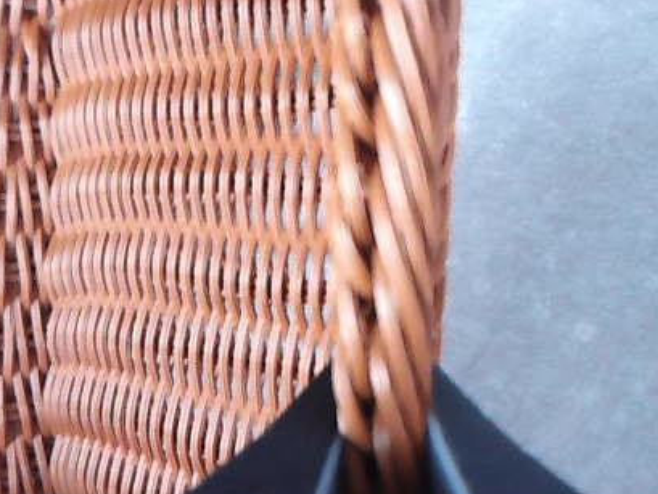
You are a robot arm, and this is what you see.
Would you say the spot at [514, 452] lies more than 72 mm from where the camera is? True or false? True.
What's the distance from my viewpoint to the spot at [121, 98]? 213 mm.
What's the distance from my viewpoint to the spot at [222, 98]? 189 mm.
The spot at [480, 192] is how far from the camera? 435 mm.
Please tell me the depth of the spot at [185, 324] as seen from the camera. 194 mm.
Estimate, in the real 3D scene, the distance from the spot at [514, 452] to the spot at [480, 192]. 354 mm.
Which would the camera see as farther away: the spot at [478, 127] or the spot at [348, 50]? The spot at [478, 127].
